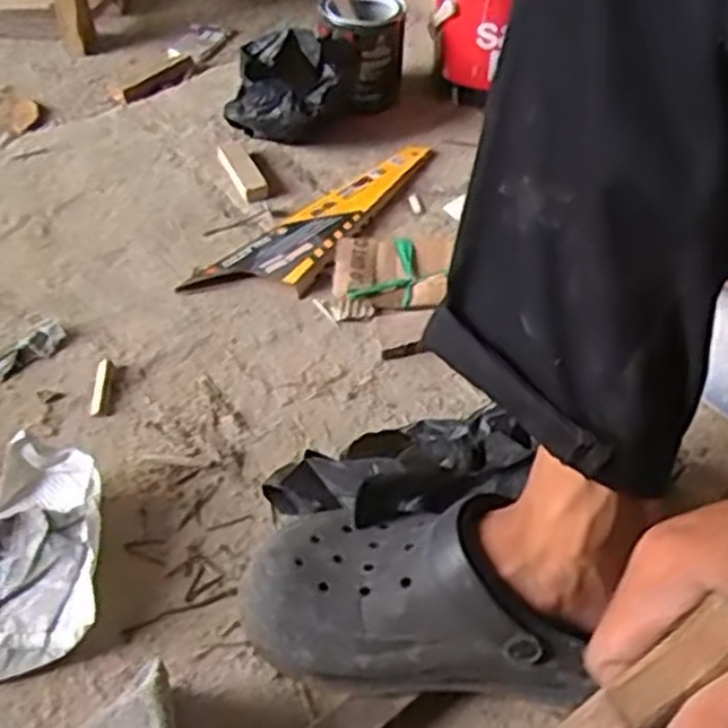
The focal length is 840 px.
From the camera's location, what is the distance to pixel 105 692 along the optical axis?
0.563 m

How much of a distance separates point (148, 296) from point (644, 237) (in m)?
0.556

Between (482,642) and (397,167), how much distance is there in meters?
0.619

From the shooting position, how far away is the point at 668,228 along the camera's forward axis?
0.388 m

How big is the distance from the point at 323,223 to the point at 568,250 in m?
0.498

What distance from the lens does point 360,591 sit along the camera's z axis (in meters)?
0.521

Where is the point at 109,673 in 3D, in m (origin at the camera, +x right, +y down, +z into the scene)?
(-0.170, 0.206, 0.572)

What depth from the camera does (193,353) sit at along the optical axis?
30.55 inches

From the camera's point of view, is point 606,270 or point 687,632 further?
point 606,270

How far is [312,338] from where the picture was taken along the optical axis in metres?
0.793

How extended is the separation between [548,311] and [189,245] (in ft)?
1.725

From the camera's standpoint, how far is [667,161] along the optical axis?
1.233ft

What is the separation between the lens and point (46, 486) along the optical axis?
0.642 metres

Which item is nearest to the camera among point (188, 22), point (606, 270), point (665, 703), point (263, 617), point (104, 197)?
point (665, 703)

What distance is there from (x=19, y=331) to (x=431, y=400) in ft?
1.258

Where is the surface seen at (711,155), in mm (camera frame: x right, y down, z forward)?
(154, -92, 368)

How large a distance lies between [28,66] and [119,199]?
441mm

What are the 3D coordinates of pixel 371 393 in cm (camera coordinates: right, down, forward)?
(0.6, 2.6, 74.3)

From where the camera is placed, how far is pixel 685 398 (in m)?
0.442

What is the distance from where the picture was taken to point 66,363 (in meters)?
0.764

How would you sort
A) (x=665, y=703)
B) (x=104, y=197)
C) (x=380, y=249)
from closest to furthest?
1. (x=665, y=703)
2. (x=380, y=249)
3. (x=104, y=197)

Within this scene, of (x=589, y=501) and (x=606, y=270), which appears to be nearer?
(x=606, y=270)

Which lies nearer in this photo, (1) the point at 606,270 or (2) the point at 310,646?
(1) the point at 606,270
